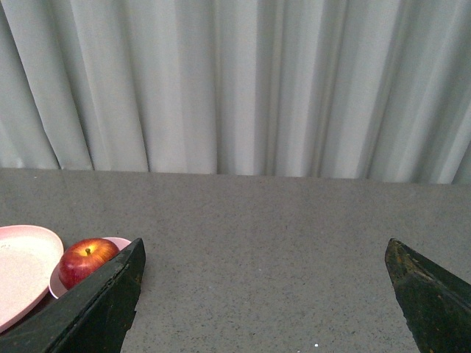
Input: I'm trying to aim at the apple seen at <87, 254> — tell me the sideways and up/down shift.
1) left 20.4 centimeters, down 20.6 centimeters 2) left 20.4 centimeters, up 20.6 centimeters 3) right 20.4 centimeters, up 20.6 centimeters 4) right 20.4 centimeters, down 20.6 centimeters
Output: 1
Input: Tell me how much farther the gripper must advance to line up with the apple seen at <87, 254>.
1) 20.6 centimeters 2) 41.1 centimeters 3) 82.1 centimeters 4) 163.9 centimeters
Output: 1
